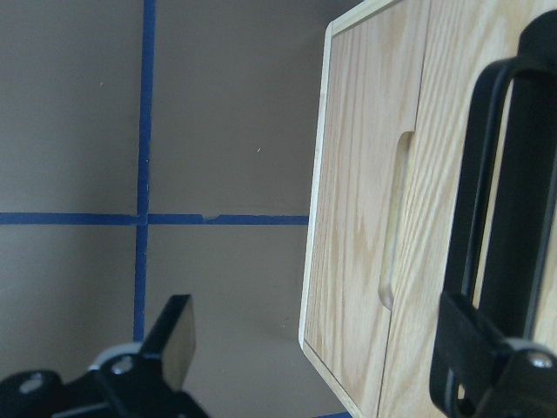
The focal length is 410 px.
<question>am i left of the handle near (525, 200)
(yes/no)</question>
<answer>yes</answer>
<question>Approach-axis distance from fingertips to the handle near (525, 200), please. (in cm) Tell me briefly.</question>
<answer>Approximately 1.1 cm.</answer>
